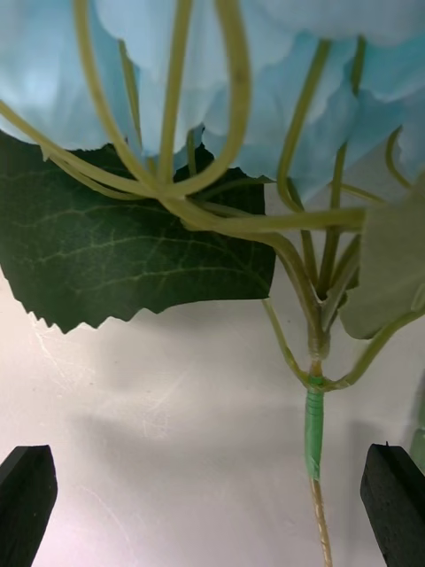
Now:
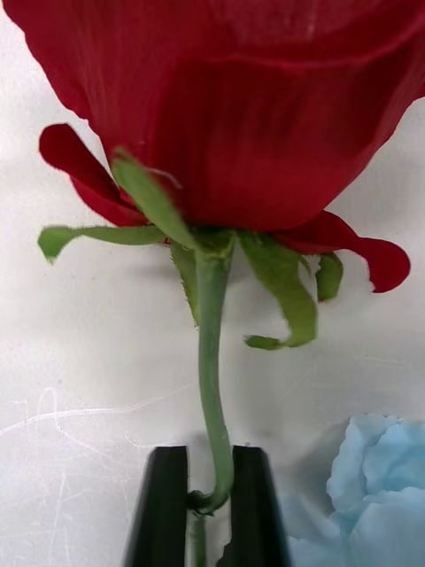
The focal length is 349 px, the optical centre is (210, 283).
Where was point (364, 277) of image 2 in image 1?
out of view
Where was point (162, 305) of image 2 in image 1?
out of view
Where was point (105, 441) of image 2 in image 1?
out of view
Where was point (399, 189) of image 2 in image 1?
out of view
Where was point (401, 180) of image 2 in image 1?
out of view
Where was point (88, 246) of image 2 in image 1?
out of view
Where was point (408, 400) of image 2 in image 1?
out of view
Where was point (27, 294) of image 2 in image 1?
out of view
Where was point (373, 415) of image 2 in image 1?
out of view
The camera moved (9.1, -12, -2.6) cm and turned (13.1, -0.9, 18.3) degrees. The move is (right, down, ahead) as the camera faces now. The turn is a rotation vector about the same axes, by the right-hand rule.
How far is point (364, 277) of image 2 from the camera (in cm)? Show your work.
Same point in image 1: out of view, so can't triangulate
Depth by eye ≈ 11.1 cm
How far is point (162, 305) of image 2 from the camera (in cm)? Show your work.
Same point in image 1: out of view, so can't triangulate
Depth by eye ≈ 11.4 cm
